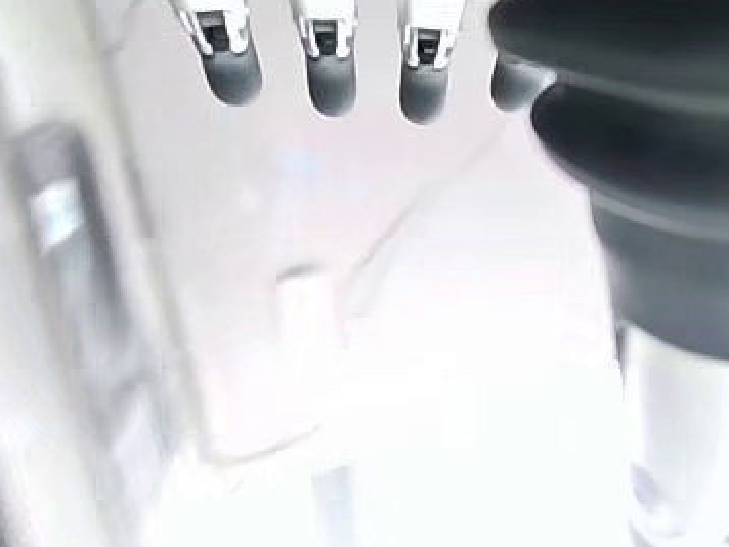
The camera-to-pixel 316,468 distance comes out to 38 inches.
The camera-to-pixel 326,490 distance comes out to 38 inches.
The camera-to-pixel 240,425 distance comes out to 36 inches.
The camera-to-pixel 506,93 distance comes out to 7 inches.
